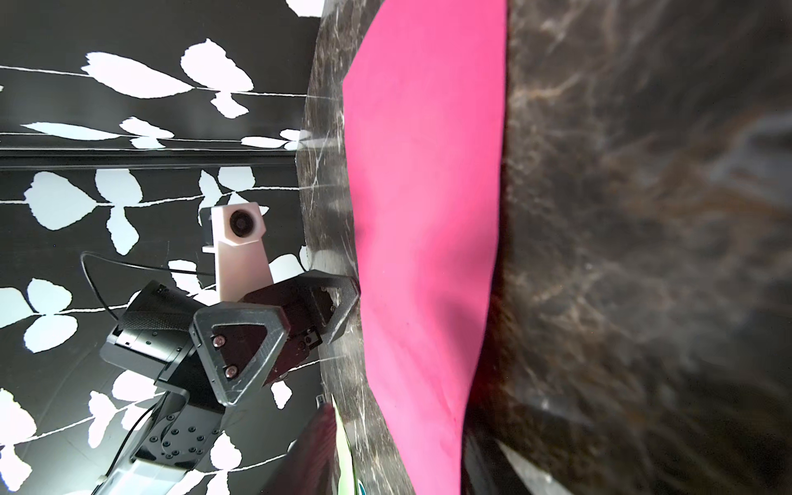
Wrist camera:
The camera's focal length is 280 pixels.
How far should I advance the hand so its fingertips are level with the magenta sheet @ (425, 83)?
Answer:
4 centimetres.
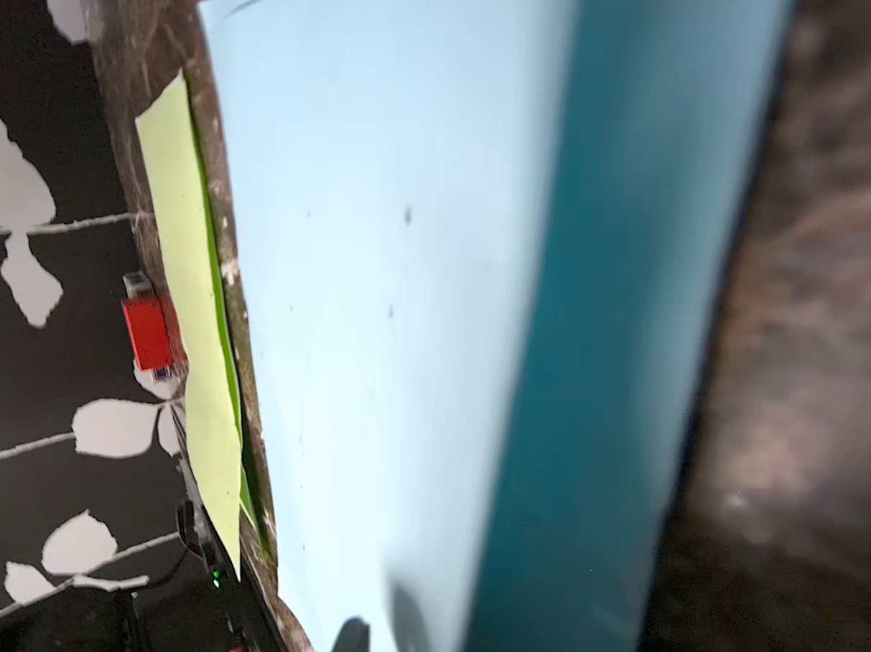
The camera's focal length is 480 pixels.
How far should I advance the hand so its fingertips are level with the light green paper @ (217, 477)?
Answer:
15 centimetres.
